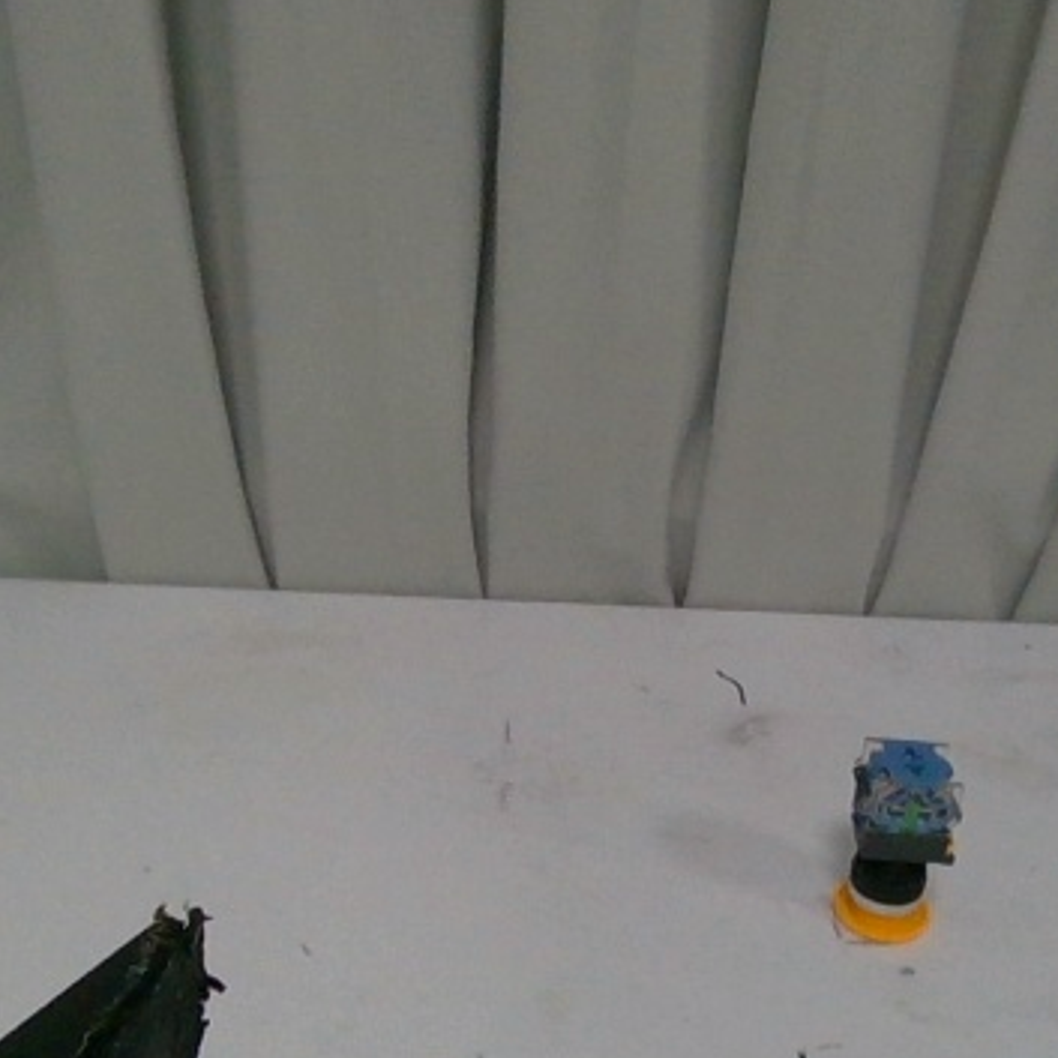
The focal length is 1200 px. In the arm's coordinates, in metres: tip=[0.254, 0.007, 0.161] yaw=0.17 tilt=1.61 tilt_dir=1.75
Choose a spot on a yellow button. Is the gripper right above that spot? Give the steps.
Yellow button: pixel (900, 834)
Where the gripper would land: below the image
Offset right in the image ≈ 0.120 m
Offset up in the image ≈ 0.286 m
Image right, in the arm's axes = (cos(yaw), sin(yaw)) = (cos(0.17), sin(0.17)) = (0.986, 0.169)
Image up, in the arm's axes = (-sin(yaw), cos(yaw)) = (-0.169, 0.986)
Move = offset right × image right + offset up × image up = 0.120 × (0.986, 0.169) + 0.286 × (-0.169, 0.986) = (0.070, 0.302) m
New position = tip + move = (0.254, 0.007) + (0.070, 0.302) = (0.324, 0.309) m
Distance to move = √(0.070² + 0.302²) = 0.310 m
Lined up (within 0.02 m)? 0.310 ≥ 0.02, so no
